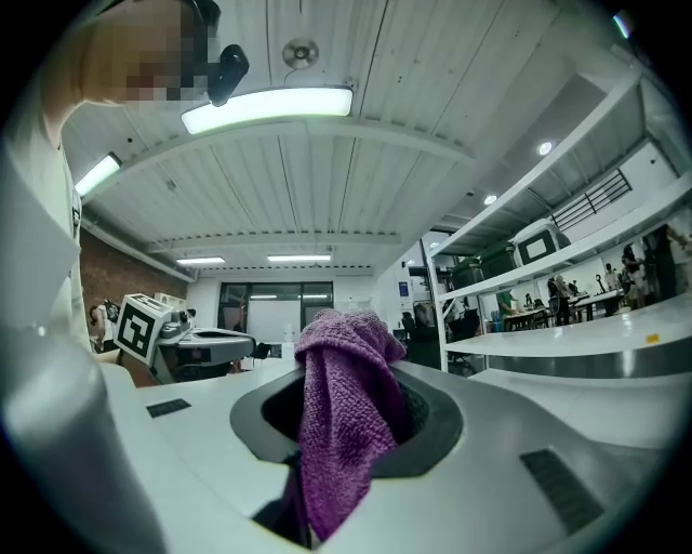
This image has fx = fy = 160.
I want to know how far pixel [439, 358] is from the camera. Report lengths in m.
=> 1.750 m, roughly.
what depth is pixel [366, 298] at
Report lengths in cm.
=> 459.5 cm or so.
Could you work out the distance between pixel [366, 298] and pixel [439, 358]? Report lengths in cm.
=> Around 294.0 cm.
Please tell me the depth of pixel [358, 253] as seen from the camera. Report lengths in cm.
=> Looks like 385.9 cm.
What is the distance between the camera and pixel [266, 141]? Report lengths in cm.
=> I'd estimate 121.3 cm.
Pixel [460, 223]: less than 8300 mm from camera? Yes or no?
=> yes
